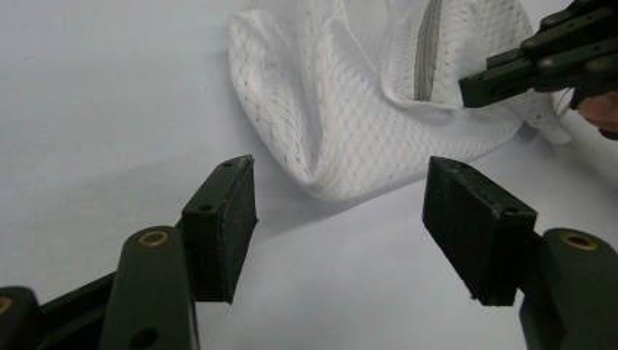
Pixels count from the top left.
Operator: distance from camera to the bag at (x=350, y=123)? Measure in inches.
Robot: 7.0
Operator: What's the depth to the zipper at (x=424, y=50)? Measure in inches.
Robot: 8.4
Operator: Pick the farther one: point (x=509, y=105) or point (x=349, y=327).
Robot: point (x=509, y=105)
Operator: How much depth separates point (x=59, y=145) from point (x=566, y=120)? Measure in inches.
Robot: 6.8
Operator: what is distance of point (x=509, y=43) to the camera
Measure in inches.
Robot: 9.1
Operator: How much distance lies between point (x=566, y=120) and the bag at (x=350, y=123), point to point? Measure in inches.
Robot: 10.0
